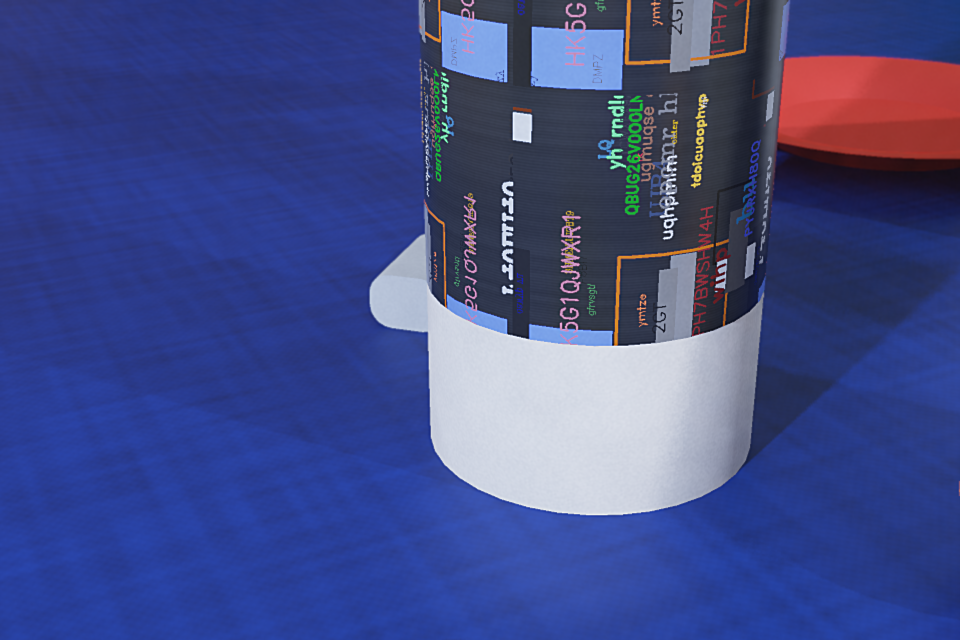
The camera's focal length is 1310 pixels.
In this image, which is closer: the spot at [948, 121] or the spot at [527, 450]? spot at [527, 450]
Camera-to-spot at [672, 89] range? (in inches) 9.6
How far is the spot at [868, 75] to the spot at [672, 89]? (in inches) 14.6
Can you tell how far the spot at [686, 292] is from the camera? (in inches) 10.3
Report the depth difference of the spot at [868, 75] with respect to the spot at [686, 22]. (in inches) 13.5
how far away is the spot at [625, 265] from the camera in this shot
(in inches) 10.1
